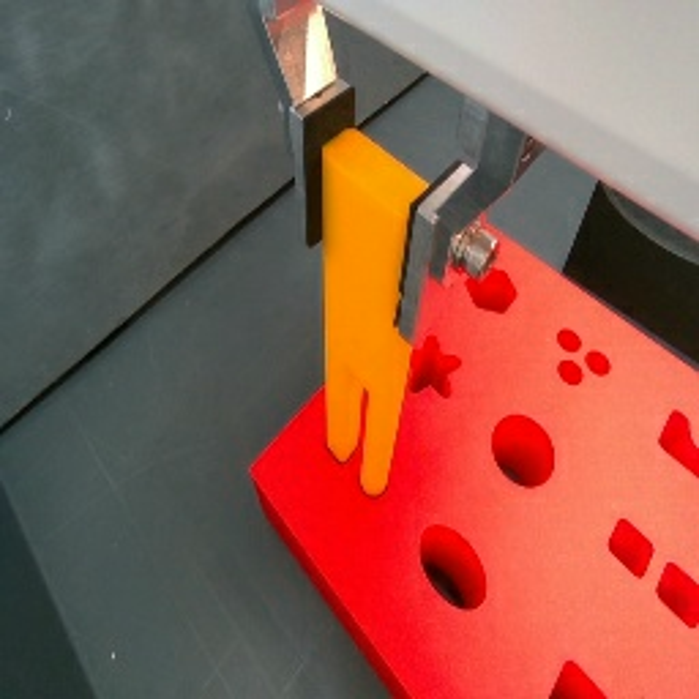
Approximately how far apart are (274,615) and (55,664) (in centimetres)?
11.7

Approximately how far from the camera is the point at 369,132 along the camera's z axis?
1.591ft

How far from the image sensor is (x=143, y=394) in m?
0.331

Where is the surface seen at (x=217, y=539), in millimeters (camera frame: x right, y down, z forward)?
(-81, 91, 277)

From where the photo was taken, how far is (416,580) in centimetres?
21.5

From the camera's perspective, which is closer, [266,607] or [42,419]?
[266,607]

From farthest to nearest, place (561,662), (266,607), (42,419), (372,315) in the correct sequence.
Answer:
(42,419), (266,607), (561,662), (372,315)

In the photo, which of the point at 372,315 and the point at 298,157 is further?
the point at 372,315

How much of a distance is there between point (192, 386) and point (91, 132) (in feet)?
0.583

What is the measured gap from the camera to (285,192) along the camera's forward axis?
0.438 m

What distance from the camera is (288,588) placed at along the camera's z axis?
26.1 cm

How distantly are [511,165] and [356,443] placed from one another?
159mm

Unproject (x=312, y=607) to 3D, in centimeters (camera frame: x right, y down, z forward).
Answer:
(-1.7, 11.5, 25.6)

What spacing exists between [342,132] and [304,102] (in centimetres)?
1.6

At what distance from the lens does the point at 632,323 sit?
1.138 feet

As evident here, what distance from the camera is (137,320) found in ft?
1.199

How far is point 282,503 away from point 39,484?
0.628 feet

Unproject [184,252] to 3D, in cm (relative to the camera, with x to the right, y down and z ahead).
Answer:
(-14.1, -6.7, 38.3)

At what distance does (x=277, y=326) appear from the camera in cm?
35.8

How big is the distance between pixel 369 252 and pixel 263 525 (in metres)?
0.188

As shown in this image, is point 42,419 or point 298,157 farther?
point 42,419

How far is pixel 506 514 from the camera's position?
228 mm

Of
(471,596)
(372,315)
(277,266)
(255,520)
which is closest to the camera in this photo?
(372,315)
